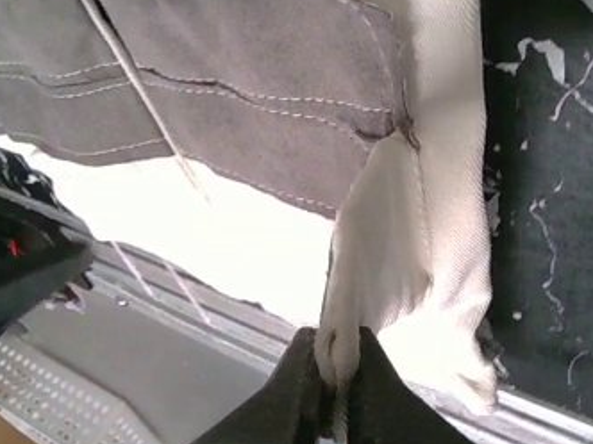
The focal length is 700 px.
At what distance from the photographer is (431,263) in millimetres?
183

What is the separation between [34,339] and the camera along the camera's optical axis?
921 millimetres

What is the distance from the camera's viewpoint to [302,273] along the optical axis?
270mm

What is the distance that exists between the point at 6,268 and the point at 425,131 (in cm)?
10.3

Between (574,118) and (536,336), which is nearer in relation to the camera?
(574,118)

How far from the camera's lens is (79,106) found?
270 millimetres

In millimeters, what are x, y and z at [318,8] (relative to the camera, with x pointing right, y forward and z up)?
(5, 163, 49)

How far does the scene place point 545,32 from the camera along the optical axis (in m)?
0.144

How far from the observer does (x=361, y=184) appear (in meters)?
0.147

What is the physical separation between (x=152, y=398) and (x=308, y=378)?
68.0 cm

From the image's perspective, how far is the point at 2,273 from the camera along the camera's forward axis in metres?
0.166

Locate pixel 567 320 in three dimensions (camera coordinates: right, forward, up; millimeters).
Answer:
(85, 213, -31)

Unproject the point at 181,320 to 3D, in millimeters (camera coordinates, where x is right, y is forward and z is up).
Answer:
(-74, 460, -64)

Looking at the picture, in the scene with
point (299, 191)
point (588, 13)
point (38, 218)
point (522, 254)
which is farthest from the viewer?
point (38, 218)

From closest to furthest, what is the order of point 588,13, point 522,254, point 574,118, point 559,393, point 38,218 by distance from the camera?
point 588,13, point 574,118, point 522,254, point 559,393, point 38,218

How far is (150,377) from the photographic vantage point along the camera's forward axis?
67.2cm

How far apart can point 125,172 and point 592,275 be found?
191 mm

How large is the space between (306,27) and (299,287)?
13.4 cm

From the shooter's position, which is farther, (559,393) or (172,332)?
(172,332)

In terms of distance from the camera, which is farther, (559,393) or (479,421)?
(479,421)

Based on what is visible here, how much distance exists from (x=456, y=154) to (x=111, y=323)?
485 mm

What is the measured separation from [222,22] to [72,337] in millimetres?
633

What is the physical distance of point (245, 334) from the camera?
16.15 inches
